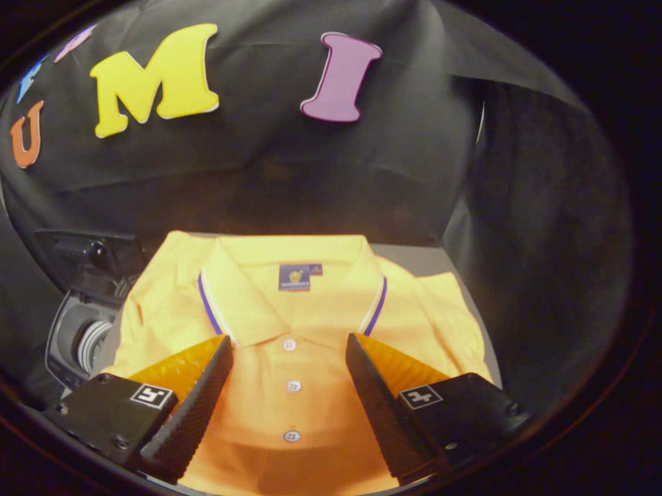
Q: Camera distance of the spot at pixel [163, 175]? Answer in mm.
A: 450 millimetres.
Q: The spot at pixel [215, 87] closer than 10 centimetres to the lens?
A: No.
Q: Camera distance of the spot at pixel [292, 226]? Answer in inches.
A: 26.1 inches.
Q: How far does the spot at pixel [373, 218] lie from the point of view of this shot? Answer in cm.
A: 62.2 centimetres.
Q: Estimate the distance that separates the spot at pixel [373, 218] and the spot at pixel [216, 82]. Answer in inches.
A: 21.9 inches.
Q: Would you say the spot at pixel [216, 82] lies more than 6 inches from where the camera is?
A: Yes.
